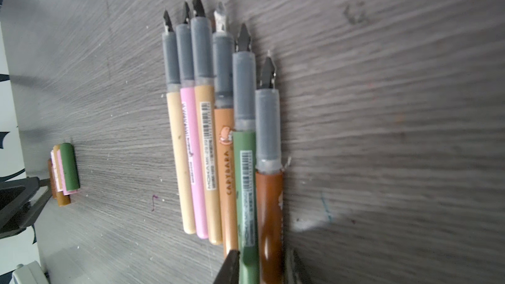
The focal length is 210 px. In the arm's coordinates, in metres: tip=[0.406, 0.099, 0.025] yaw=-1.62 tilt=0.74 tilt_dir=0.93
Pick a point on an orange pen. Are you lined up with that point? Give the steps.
Orange pen: at (269, 175)
Going straight down, the gripper lands at: (262, 260)
Gap right in the picture ≈ 0.005 m
Gap up in the picture ≈ 0.037 m
Picture right, in the arm's axes = (cos(yaw), sin(yaw)) = (cos(-1.62), sin(-1.62)) = (-0.049, -0.999)
Picture up, in the arm's axes = (-sin(yaw), cos(yaw)) = (0.999, -0.049)
Move = gap right · picture right + gap up · picture up = 0.005 · (-0.049, -0.999) + 0.037 · (0.999, -0.049) = (0.037, -0.007) m
Target = tip + move = (0.406, 0.099) + (0.037, -0.007) = (0.443, 0.092) m
Length of the move = √(0.037² + (-0.007)²) = 0.038 m
Lined up (within 0.02 m)? 0.038 ≥ 0.02, so no
